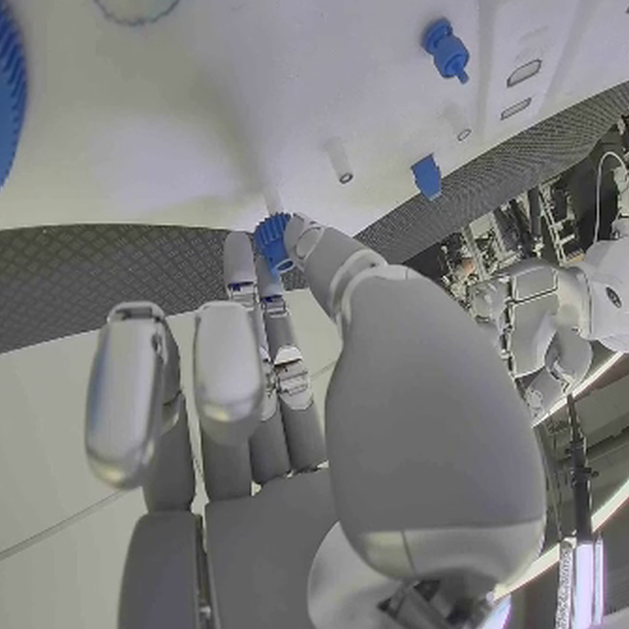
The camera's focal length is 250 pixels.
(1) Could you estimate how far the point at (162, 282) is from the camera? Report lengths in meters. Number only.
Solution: 0.174
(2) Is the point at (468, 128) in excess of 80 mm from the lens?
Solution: yes
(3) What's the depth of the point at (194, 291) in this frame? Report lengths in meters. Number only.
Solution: 0.214
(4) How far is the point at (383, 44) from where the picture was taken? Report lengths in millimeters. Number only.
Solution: 74
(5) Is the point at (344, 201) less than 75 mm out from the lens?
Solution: no
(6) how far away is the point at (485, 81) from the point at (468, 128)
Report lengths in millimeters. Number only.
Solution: 25
